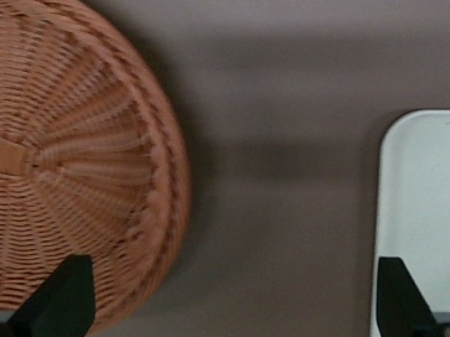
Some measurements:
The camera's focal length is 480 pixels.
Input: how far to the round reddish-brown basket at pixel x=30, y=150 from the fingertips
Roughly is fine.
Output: 11in
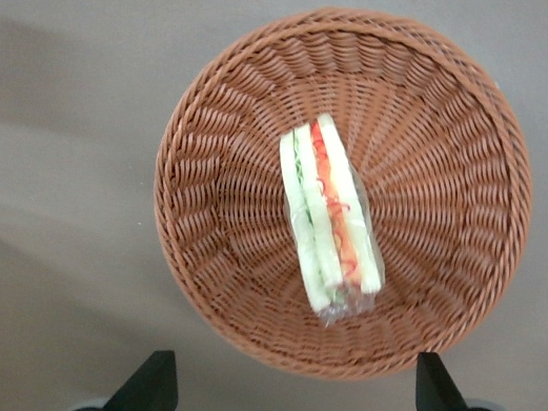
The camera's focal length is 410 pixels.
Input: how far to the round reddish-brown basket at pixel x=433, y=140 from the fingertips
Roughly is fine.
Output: 9in
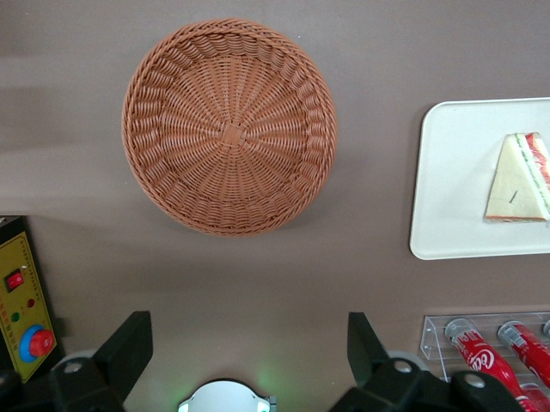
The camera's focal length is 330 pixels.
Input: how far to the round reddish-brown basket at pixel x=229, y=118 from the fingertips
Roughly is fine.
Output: 15in
